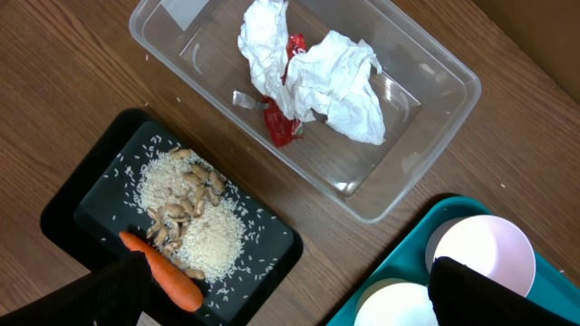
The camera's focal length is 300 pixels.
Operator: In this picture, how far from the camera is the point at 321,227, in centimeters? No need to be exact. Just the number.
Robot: 39
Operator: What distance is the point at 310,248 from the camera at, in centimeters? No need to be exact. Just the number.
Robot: 39
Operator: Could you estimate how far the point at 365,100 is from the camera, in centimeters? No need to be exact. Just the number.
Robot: 37
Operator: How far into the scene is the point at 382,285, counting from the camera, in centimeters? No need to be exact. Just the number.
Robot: 35
